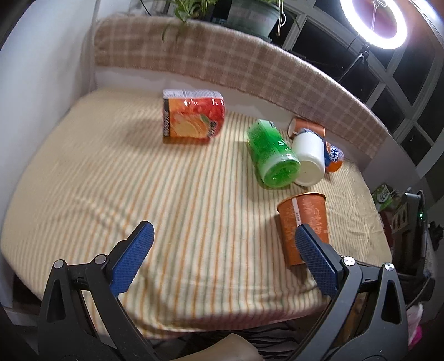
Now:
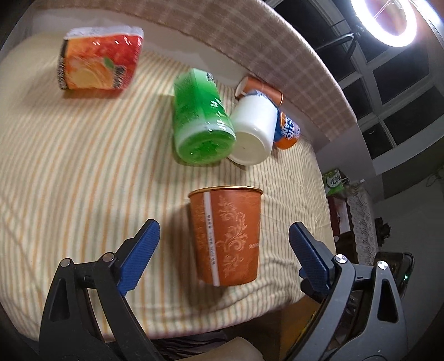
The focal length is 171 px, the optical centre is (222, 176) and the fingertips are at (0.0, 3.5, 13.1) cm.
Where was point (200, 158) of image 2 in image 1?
[278, 183]
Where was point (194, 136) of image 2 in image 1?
[274, 166]
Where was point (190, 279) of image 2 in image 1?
[280, 268]
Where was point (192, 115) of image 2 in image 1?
[271, 152]
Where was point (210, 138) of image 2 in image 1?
[285, 166]
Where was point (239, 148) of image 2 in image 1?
[302, 173]
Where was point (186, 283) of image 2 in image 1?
[277, 270]
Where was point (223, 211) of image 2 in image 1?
[305, 208]
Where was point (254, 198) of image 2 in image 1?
[322, 201]
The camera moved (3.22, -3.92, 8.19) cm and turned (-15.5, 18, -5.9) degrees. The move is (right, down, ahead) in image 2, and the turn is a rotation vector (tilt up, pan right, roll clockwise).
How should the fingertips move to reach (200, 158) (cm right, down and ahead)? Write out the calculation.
In image 1: (278, 183)
Lens distortion: too large to triangulate
Estimated depth ≈ 19.6 cm
Right of the camera = (x − centre x) × depth ÷ focal length = (200 − 222) × 19.6 ÷ 171 = -2.5 cm
Down from the camera = (y − centre y) × depth ÷ focal length = (158 − 176) × 19.6 ÷ 171 = -2.1 cm
From the fingertips = (right, down, depth) − fingertips = (-2.5, -2.1, 19.6) − (0.0, 3.5, 13.1) = (-2.5, -5.6, 6.5) cm
Is that point where the fingertips would close? no
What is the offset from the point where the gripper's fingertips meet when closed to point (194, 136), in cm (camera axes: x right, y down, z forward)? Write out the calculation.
In image 1: (274, 166)
Lens distortion: too large to triangulate
Estimated depth ≈ 16.0 cm
Right of the camera = (x − centre x) × depth ÷ focal length = (194 − 222) × 16.0 ÷ 171 = -2.6 cm
Down from the camera = (y − centre y) × depth ÷ focal length = (136 − 176) × 16.0 ÷ 171 = -3.7 cm
From the fingertips = (right, down, depth) − fingertips = (-2.6, -3.7, 16.0) − (0.0, 3.5, 13.1) = (-2.6, -7.2, 2.9) cm
Is that point where the fingertips would close? no
